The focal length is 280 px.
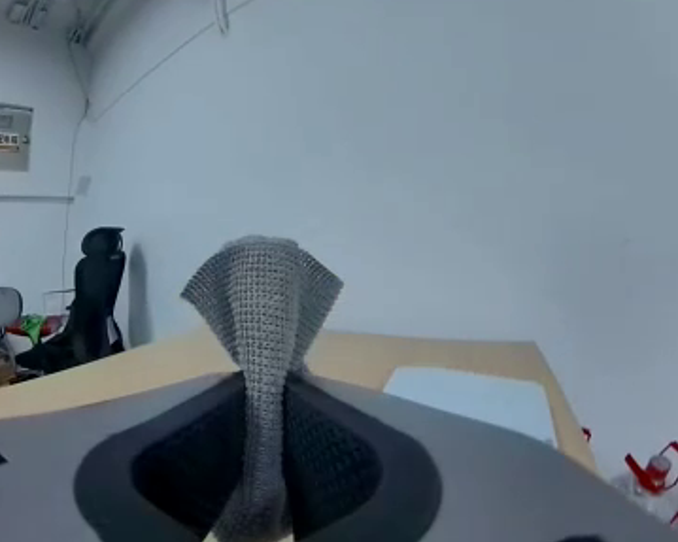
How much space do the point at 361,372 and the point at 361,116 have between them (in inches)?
28.42

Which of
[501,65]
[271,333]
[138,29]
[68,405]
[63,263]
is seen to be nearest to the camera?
[271,333]

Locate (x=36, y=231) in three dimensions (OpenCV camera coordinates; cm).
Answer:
(-228.5, -24.2, 141.0)

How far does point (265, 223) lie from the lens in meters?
1.013

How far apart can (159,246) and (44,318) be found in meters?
0.741

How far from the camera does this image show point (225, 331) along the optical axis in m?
0.100

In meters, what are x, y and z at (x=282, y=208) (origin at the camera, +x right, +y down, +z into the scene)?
(-0.195, -0.219, 0.977)

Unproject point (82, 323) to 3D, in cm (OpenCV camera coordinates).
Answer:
(-131.9, 32.9, 112.2)

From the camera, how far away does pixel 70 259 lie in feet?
5.466

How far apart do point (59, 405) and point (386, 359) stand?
2.307 ft

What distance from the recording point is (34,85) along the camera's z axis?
1.143m

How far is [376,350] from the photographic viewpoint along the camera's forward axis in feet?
2.420

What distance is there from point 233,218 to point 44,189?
1.913m

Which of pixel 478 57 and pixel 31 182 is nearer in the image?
pixel 478 57

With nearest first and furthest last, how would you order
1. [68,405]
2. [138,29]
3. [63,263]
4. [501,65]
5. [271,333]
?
[271,333] < [68,405] < [501,65] < [138,29] < [63,263]

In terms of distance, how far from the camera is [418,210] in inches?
31.65

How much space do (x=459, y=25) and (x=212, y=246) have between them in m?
1.205

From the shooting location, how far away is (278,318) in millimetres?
99

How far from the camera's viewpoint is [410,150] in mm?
787

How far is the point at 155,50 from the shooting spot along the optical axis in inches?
45.07

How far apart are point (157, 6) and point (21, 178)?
5.456 ft

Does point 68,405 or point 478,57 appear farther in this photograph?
point 478,57

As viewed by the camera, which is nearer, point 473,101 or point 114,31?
point 473,101
